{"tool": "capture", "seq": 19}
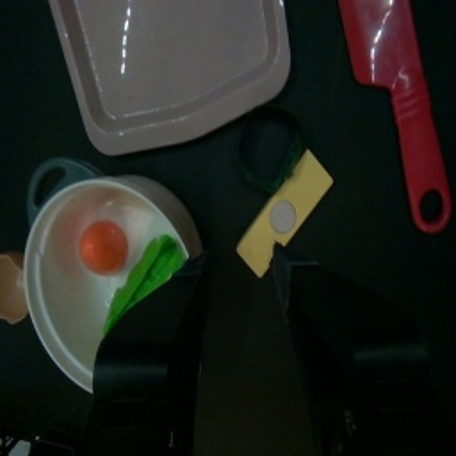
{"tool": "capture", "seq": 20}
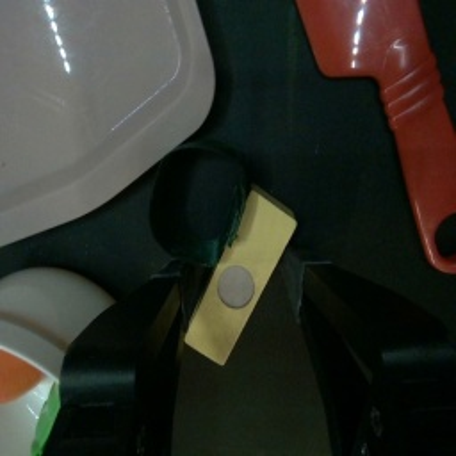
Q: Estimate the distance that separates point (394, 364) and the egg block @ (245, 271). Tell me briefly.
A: Somewhere around 3.1 in.
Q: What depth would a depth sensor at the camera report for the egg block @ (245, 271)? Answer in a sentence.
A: It's roughly 5.6 in from the lens.
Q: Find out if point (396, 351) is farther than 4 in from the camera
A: Nope.
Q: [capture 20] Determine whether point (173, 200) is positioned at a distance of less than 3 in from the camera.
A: Nope.
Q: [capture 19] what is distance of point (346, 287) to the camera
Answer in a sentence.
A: The camera is 3.8 in from point (346, 287).
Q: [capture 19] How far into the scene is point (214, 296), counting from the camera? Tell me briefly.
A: 10.3 in from the camera.
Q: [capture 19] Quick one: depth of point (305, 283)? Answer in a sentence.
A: It's about 4.0 in away.
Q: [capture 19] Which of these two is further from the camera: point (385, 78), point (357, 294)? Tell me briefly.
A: point (385, 78)
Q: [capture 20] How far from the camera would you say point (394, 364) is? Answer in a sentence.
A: The camera is 2.8 in from point (394, 364).
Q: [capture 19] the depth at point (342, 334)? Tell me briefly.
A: Maybe 3.0 in.
